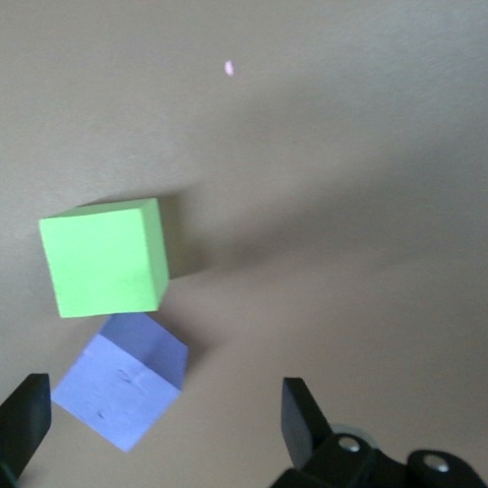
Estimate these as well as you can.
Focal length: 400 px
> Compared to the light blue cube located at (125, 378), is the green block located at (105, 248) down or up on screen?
up
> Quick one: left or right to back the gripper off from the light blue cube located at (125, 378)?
right
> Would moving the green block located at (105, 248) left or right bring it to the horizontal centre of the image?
right
